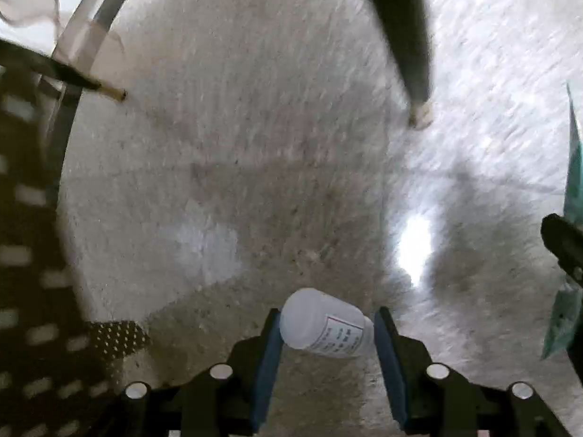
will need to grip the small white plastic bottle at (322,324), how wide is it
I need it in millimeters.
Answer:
24mm or so.
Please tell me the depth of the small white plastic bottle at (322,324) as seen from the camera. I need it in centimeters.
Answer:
Somewhere near 10.6cm.
